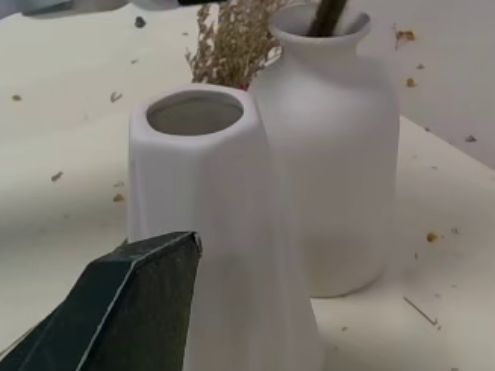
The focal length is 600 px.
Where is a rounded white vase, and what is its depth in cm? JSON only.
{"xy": [327, 100], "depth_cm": 26.0}
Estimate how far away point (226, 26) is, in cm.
41.8
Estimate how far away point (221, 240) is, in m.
0.186
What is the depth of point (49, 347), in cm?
6.4
